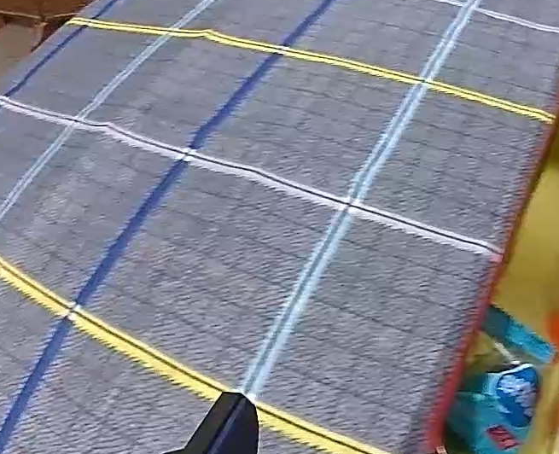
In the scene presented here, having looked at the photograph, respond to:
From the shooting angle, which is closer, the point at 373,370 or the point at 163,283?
the point at 373,370

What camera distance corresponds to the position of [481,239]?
0.235 metres

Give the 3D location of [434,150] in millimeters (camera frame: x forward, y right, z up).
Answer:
(273, 83, 42)

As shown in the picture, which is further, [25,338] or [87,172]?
[87,172]

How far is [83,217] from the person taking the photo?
28.6 centimetres

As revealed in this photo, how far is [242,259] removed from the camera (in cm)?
25.0

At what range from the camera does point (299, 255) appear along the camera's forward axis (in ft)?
0.810

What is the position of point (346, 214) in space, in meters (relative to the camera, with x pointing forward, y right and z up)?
(0.256, 0.033, 0.006)

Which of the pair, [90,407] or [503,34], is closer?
[90,407]

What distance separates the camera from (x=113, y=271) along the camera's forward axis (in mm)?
260

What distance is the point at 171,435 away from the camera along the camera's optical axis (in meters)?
0.205

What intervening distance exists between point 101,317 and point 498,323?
0.593ft

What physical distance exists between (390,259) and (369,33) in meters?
0.190

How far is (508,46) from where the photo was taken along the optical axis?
0.326 meters

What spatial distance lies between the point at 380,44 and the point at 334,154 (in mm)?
110

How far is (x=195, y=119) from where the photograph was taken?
31.9 centimetres

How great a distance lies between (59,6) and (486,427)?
6.325 ft

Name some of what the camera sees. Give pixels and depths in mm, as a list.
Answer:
- blue-grey checked cloth (221,193): 278 mm
